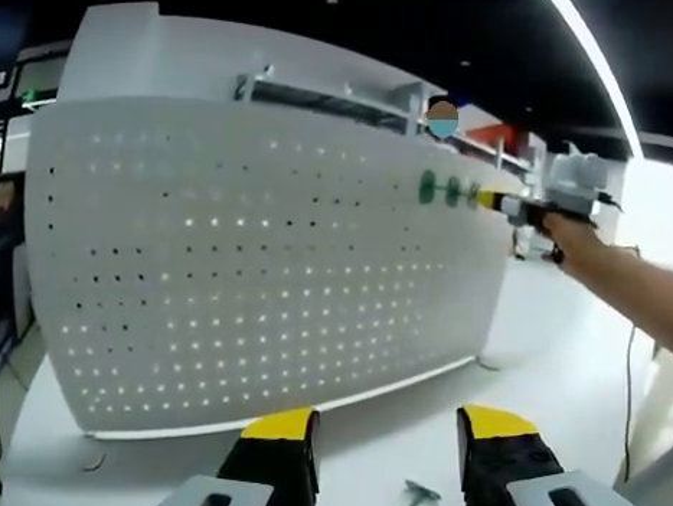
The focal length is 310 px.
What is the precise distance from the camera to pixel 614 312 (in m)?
0.854

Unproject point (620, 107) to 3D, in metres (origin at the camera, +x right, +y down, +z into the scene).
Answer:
(2.999, -1.699, 1.961)

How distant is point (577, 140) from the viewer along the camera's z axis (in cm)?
381.9

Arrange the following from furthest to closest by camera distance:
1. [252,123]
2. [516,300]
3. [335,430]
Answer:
[516,300]
[335,430]
[252,123]

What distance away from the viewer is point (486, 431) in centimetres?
7.4

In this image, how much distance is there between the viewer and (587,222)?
0.895 feet

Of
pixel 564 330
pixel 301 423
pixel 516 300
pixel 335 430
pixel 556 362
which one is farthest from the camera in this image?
pixel 516 300

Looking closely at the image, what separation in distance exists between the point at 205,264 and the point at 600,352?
87.8 cm

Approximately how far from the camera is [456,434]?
0.340 meters

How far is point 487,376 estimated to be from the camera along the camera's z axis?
48.2cm

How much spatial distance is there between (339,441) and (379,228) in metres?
0.272

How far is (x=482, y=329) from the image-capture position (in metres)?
0.533

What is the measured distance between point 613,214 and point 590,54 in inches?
127.23

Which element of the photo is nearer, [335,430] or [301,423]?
[301,423]

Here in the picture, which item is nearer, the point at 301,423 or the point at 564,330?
the point at 301,423

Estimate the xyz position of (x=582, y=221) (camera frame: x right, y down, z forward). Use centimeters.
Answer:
(28.6, -4.2, 27.3)

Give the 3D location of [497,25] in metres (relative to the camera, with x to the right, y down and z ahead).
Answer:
(1.327, -2.088, 1.891)

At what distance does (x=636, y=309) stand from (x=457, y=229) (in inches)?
11.03

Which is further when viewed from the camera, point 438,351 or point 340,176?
point 438,351

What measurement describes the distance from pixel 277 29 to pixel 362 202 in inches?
116.09

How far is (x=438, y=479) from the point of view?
0.266 metres

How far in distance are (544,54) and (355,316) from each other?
3.378 meters

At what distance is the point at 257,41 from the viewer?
228.8 centimetres
